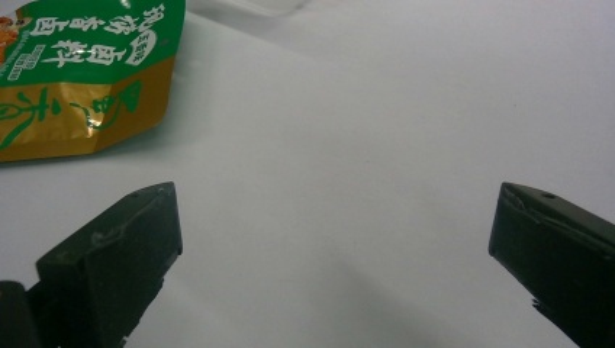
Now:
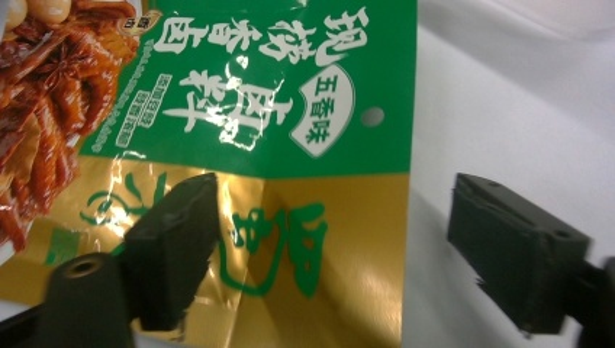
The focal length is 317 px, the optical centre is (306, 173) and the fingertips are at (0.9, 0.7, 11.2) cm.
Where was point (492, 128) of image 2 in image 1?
[238, 52]
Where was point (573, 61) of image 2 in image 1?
[277, 24]
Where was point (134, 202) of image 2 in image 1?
[25, 105]
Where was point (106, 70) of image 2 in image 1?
out of view
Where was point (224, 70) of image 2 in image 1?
[81, 39]
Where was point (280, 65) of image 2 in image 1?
[118, 36]
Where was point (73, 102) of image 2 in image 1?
out of view
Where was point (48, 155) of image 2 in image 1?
out of view
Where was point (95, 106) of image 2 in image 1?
out of view
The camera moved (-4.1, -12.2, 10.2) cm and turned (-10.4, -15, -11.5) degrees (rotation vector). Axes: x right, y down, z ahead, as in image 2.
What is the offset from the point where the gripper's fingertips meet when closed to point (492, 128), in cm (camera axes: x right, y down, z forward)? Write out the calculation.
Same point in image 1: (238, 52)
Lens distortion: small
Without the rotation = (238, 52) rotated by (10.4, 15, 11.5) degrees = (353, -21)
Shift in y = -21 - 128 = -149 px
Pixels from centre = -21 - 173 = -194 px
Depth = (focal length × move down - pixels from centre × move ahead) / shift = (317 × (-12.2) - (-194) × 10.2) / (-149) = (-3867.4 - (-1978.8)) / (-149) = -1888.6 / (-149) = 12.7 cm
Right of the camera = (x - centre x) × depth / focal length = (492 - 306) × 12.7 / 317 = 7.5 cm
Down from the camera = (y - centre y) × depth / focal length = (128 - 173) × 12.7 / 317 = -1.8 cm
From the fingertips = (right, down, depth) - fingertips = (7.5, -1.8, 12.7) - (0.9, 0.7, 11.2) = (6.6, -2.5, 1.5) cm
Between the fingers? no
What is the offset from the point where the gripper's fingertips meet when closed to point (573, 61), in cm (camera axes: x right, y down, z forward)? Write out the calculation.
Same point in image 1: (277, 24)
Lens distortion: small
Without the rotation = (277, 24) rotated by (10.4, 15, 11.5) degrees = (403, -53)
Shift in x = 403 - 573 = -170 px
Pixels from centre = 403 - 306 = 97 px
Depth = (focal length × move right - pixels from centre × move ahead) / shift = (317 × (-4.1) - 97 × 10.2) / (-170) = (-1299.7 - 989.4) / (-170) = -2289.1 / (-170) = 13.5 cm
Right of the camera = (x - centre x) × depth / focal length = (573 - 306) × 13.5 / 317 = 11.4 cm
Down from the camera = (y - centre y) × depth / focal length = (61 - 173) × 13.5 / 317 = -4.8 cm
From the fingertips = (right, down, depth) - fingertips = (11.4, -4.8, 13.5) - (0.9, 0.7, 11.2) = (10.5, -5.5, 2.3) cm
Between the fingers? no
